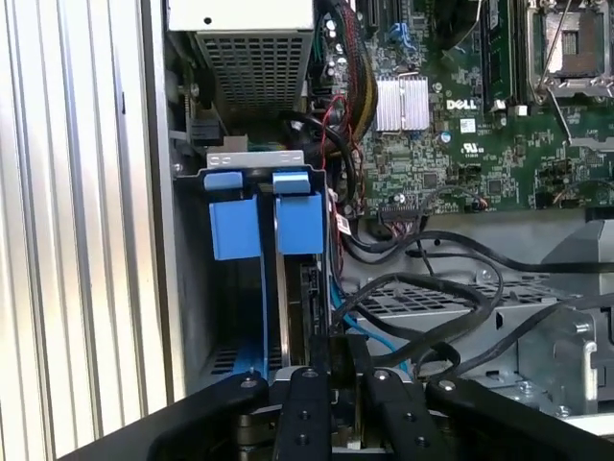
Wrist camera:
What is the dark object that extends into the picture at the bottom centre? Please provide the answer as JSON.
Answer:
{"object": "gripper"}
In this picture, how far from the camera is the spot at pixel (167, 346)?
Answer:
The camera is 162 millimetres from the spot at pixel (167, 346).
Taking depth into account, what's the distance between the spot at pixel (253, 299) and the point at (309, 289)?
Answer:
Just about 148 millimetres.
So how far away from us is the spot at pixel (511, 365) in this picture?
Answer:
Close to 246 millimetres.
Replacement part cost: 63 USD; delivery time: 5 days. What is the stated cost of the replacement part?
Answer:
63 USD
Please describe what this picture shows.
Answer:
The picture shows the interior of an open computer, with a circuit board, blue plastic parts and black cables, as a dark gripper reaches in from the bottom.
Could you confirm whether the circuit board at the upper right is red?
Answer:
No, it is green.
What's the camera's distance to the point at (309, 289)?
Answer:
Maybe 179 millimetres.
